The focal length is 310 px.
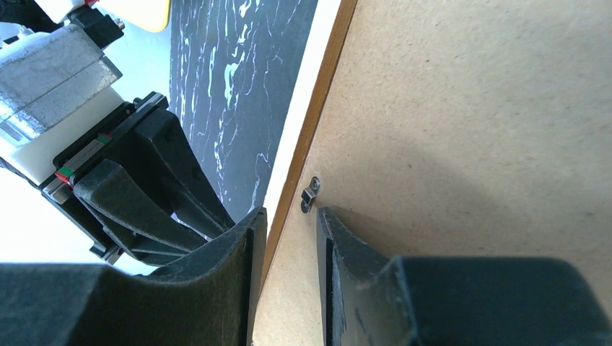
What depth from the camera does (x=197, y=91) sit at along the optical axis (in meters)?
0.37

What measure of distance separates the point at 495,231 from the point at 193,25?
37.6cm

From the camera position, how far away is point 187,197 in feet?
0.63

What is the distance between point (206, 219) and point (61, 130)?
3.57 inches

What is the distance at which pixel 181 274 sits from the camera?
0.225ft

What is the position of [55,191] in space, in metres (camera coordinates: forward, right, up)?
(0.147, -0.119, -0.007)

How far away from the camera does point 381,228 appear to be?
0.12 meters

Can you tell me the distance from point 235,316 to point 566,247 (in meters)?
0.09

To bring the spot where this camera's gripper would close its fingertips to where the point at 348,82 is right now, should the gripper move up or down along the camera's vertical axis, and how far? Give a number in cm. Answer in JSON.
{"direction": "up", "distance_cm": 5.7}

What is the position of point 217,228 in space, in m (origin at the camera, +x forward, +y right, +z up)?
(0.203, -0.058, -0.034)

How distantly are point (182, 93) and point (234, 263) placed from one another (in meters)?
0.40

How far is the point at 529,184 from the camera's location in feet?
0.26

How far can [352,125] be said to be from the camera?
0.13 metres

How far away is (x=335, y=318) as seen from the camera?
86 millimetres

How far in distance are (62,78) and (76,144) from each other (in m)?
0.06

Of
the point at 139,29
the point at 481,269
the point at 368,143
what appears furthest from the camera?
the point at 139,29

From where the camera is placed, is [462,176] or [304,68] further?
[304,68]

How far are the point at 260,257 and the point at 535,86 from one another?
0.12 meters

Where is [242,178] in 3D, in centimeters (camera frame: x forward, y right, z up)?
(27.1, -5.6, -0.2)

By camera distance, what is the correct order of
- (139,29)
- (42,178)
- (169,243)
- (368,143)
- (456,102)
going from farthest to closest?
1. (139,29)
2. (169,243)
3. (42,178)
4. (368,143)
5. (456,102)

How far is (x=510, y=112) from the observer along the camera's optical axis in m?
0.08

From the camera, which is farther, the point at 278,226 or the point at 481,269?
the point at 278,226

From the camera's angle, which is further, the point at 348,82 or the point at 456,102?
the point at 348,82

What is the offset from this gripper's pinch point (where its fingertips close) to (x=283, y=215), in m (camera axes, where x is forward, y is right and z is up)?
(0.034, -0.005, -0.006)

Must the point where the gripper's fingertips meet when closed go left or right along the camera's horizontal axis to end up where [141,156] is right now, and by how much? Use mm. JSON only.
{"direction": "left", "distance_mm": 86}

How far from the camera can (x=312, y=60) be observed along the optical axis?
139 mm

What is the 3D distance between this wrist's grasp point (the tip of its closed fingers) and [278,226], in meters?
0.04
